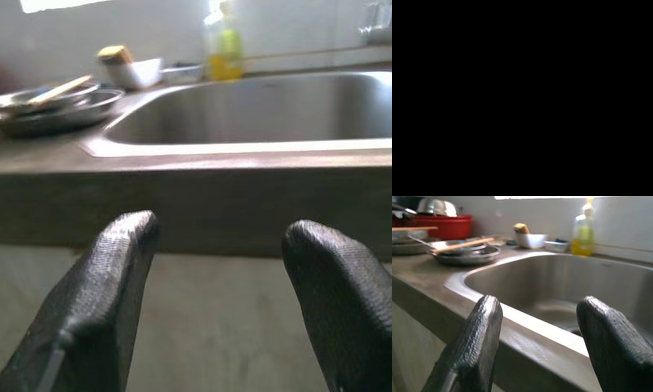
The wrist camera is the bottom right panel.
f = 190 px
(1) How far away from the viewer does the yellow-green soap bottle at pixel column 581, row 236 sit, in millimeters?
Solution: The camera is 613 millimeters from the yellow-green soap bottle at pixel column 581, row 236.
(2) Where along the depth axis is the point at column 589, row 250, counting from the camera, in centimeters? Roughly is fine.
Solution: 63 centimeters, roughly.
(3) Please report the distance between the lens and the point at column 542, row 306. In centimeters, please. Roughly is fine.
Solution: I'd say 67 centimeters.
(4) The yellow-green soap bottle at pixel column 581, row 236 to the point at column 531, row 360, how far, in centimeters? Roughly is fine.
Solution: ~54 centimeters
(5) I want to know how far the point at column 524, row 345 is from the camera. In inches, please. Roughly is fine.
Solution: It's about 7 inches away.
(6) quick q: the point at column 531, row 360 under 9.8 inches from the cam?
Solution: yes
